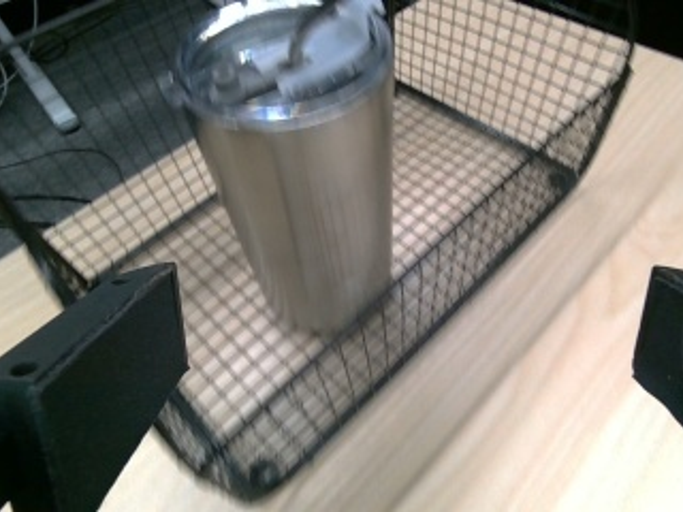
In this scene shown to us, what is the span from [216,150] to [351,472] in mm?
180

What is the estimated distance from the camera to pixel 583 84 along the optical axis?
1.373 ft

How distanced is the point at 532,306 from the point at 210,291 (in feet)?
0.71

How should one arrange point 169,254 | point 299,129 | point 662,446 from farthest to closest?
point 169,254, point 662,446, point 299,129

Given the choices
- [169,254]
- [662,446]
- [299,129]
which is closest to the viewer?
[299,129]

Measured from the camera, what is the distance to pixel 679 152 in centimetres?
35.7

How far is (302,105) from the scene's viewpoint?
166mm

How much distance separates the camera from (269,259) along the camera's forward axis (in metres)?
0.23

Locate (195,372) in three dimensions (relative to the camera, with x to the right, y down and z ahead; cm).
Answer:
(-9.1, 7.3, 29.4)

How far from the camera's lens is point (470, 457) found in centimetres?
24.6

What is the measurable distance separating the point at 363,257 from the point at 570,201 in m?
0.20

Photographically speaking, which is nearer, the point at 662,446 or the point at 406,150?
the point at 662,446

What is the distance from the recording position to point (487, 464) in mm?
243

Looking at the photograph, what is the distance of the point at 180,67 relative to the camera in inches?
7.21

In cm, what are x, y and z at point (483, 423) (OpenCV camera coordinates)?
(8.0, 9.4, 25.5)

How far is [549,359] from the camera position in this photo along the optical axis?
272 mm

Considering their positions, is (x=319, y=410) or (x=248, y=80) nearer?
(x=248, y=80)

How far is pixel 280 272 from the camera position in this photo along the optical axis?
0.777 ft

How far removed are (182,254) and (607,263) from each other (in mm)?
302

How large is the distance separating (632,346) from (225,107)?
0.27 meters

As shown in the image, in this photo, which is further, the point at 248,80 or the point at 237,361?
the point at 237,361

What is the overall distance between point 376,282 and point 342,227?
2.56 inches

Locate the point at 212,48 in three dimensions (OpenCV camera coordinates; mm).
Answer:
(-53, -85, 192)
